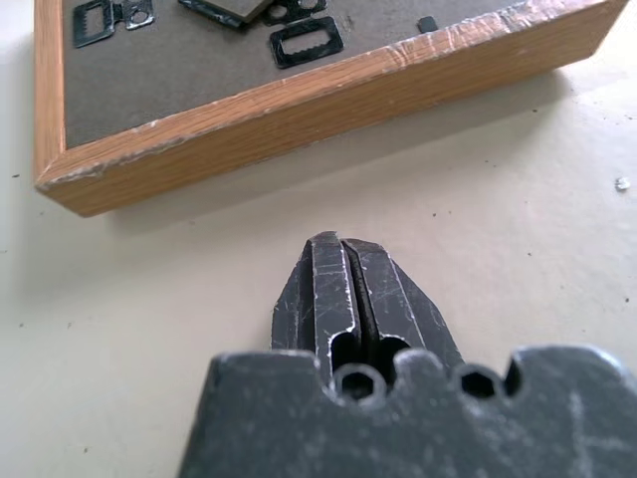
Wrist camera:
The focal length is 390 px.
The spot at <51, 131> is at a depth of 13 centimetres.
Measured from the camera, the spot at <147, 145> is 12 centimetres away.
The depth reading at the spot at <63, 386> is 12 centimetres.
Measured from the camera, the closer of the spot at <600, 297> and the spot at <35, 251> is the spot at <600, 297>.
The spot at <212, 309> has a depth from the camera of 12 centimetres.
